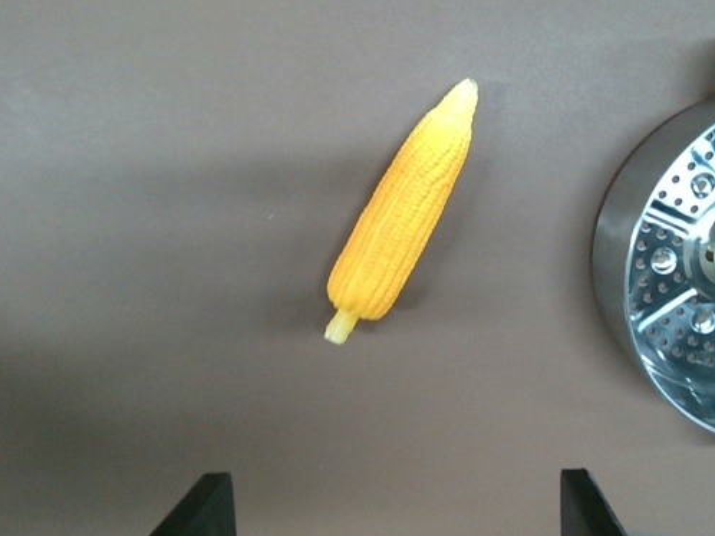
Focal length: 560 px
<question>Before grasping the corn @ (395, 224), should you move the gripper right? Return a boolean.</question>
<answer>False</answer>
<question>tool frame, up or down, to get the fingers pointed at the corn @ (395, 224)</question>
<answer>It's up in the gripper's frame.</answer>
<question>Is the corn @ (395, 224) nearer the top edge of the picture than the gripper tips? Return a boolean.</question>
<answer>True.</answer>
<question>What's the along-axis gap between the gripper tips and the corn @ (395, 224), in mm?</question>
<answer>223 mm from the fingertips.</answer>
